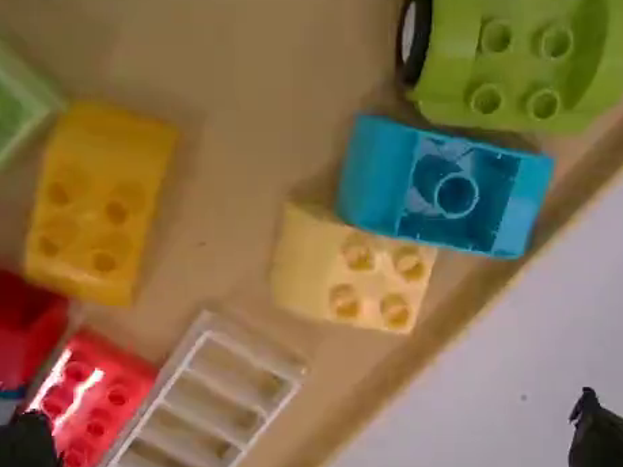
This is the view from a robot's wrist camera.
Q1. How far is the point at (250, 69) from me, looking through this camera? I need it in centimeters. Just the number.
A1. 16.2

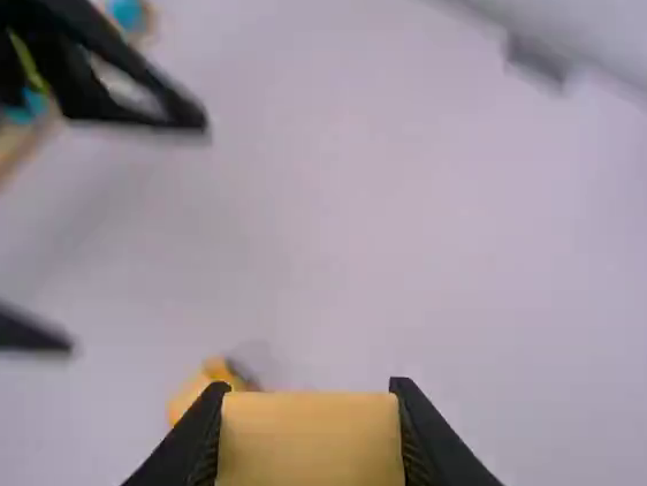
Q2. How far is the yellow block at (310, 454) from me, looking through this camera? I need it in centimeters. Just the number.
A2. 8.0

